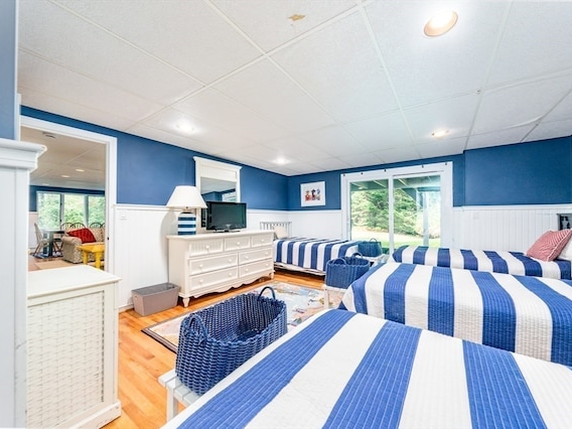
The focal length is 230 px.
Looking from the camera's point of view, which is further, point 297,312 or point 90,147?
point 90,147

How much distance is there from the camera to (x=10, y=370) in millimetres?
685

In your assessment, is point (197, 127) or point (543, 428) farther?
point (197, 127)

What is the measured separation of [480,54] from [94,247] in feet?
17.6

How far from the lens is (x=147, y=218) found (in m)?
3.15

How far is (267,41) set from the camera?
1426mm

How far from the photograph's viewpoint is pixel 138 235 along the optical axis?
306 centimetres

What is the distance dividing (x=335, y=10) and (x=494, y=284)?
2.00 m

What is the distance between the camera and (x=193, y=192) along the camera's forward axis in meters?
3.22

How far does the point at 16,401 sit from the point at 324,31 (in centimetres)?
195

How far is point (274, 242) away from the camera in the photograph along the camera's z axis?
458 centimetres

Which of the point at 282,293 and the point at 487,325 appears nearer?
the point at 487,325

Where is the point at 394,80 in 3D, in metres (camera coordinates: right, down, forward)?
(0.86, -1.06, 1.77)

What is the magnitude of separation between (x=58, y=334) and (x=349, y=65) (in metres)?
2.31

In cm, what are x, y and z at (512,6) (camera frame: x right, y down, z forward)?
(116, -106, 111)

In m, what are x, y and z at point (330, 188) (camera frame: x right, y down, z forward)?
(1.04, -0.59, 5.18)

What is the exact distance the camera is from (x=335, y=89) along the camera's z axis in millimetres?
1915

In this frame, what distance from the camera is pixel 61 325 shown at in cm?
122

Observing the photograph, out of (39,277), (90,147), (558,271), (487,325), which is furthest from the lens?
(90,147)

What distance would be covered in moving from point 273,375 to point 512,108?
10.1 ft

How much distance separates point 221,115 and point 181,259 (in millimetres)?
1803

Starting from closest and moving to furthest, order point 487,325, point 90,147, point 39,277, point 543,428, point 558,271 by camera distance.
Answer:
point 543,428 < point 487,325 < point 39,277 < point 558,271 < point 90,147

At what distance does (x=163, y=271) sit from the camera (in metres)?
3.26
